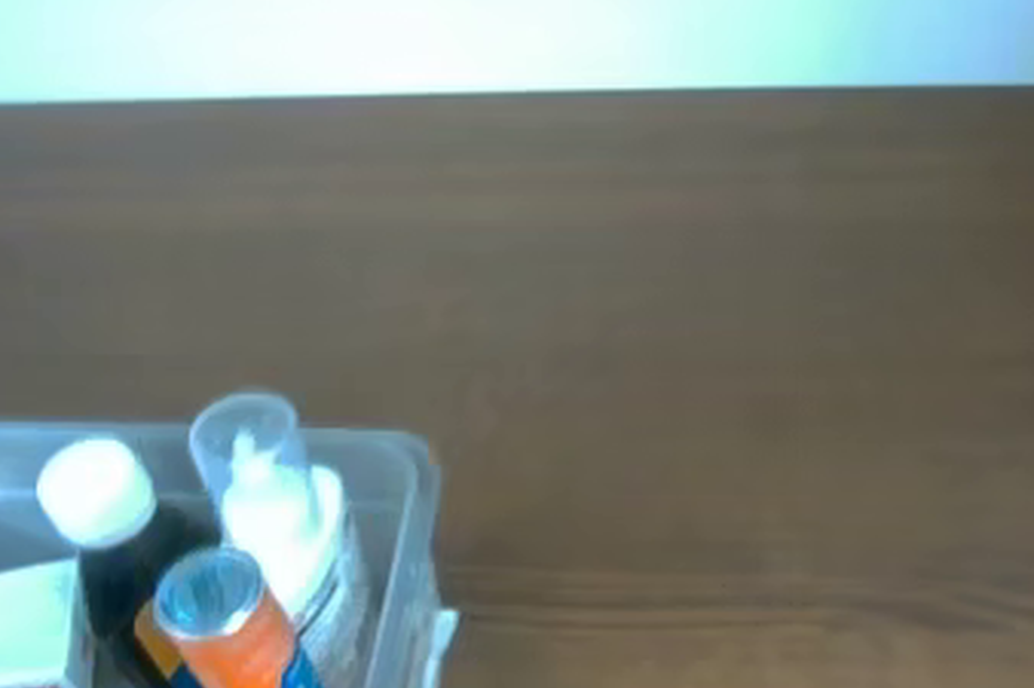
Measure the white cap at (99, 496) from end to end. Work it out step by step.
Physical size ≈ 3.3 cm
Opposite edges: (70, 448), (125, 540)
Size in the image = √((125 − 70)² + (540 − 448)²) = 107 px
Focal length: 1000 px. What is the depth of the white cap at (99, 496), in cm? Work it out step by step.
Depth = focal length × physical size ÷ size in the image = 1000 × 3.3 ÷ 107 = 30.8 cm
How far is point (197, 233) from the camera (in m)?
0.583
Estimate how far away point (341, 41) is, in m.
0.662
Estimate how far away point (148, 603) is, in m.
0.341
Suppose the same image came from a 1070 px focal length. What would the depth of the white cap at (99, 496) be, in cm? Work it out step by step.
Depth = focal length × physical size ÷ size in the image = 1070 × 3.3 ÷ 107 = 33.0 cm
